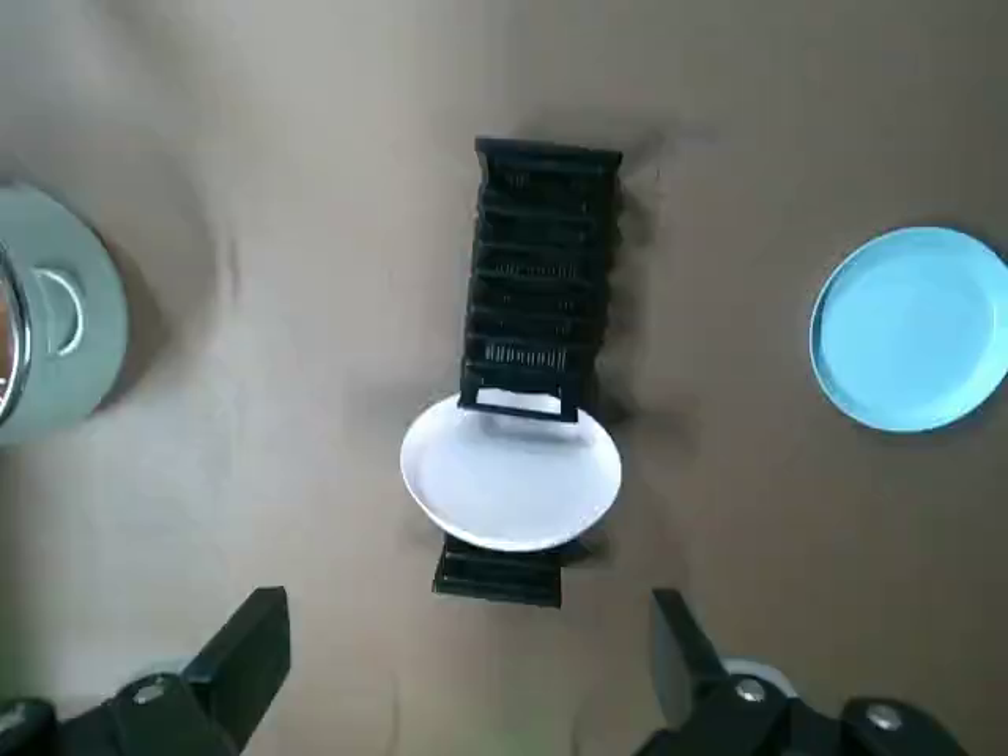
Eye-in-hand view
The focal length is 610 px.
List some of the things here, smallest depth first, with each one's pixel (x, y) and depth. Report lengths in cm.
light green pot: [68, 323]; 51.2 cm
white plate: [489, 481]; 52.2 cm
black dish rack: [547, 233]; 53.9 cm
blue plate: [909, 333]; 56.1 cm

